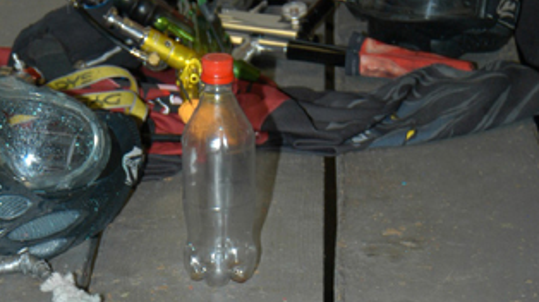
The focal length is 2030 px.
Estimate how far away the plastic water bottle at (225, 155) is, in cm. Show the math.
Edges: (216, 53), (223, 284)
True size: about 22.6 cm
Size in the image = sqrt((223 - 216)^2 + (284 - 53)^2) = 231 px
Depth = focal length * true size / size in the image = 2030 * 22.6 / 231 = 198.6 cm
